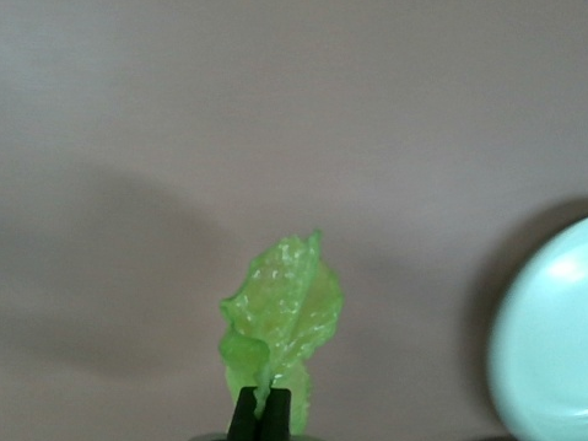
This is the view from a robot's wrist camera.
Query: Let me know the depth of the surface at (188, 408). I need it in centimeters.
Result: 32 centimeters.
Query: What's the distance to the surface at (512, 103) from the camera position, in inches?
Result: 13 inches.
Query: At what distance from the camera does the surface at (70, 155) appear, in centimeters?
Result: 29 centimeters.
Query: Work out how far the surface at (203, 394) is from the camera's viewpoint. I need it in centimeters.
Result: 32 centimeters.
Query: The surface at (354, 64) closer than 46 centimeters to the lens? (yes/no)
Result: Yes.
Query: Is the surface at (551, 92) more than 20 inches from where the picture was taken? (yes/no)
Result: No.
